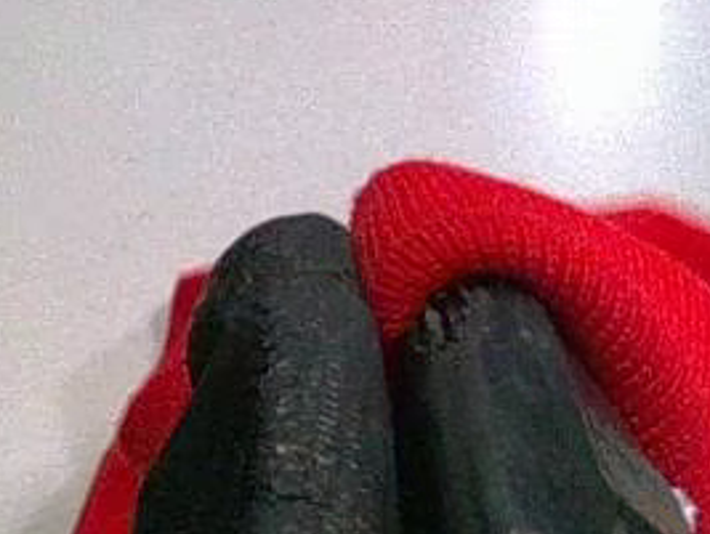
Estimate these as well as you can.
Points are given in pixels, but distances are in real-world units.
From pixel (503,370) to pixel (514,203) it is 16 mm.
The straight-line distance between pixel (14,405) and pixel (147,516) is 267 mm.
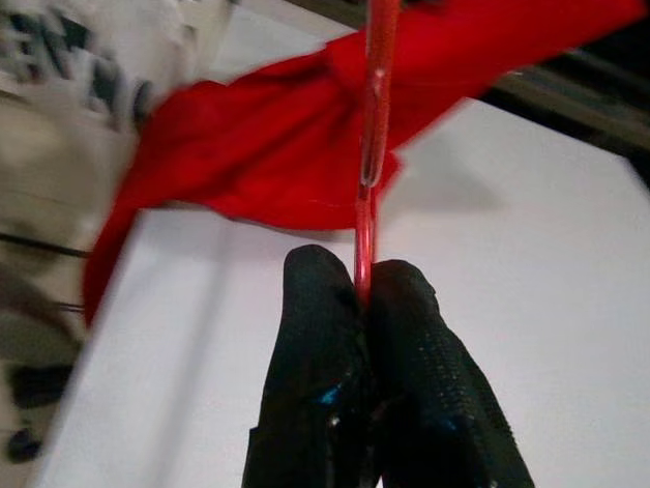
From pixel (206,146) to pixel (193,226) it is 62 mm.
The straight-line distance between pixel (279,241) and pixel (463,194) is 244 mm.
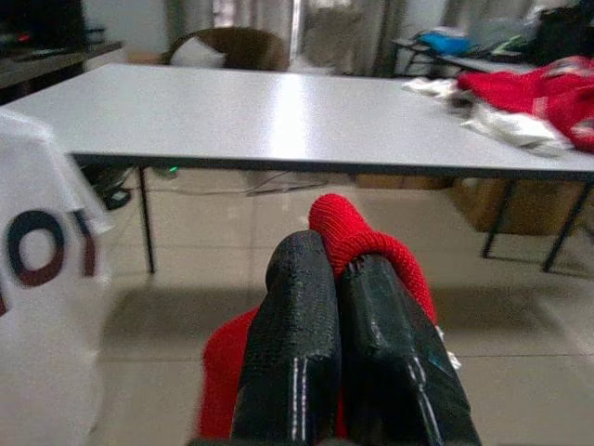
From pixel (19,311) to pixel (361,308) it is 511 mm.
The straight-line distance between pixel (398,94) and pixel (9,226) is 820 mm.
